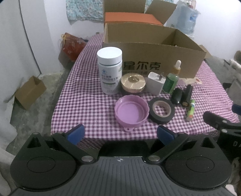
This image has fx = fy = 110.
Of the pair the purple checked tablecloth at pixel (84, 103) and the white pill bottle at pixel (109, 69), the one farther out is the purple checked tablecloth.
Along the camera's viewing axis, the purple lid at pixel (131, 111) is 245 millimeters out.
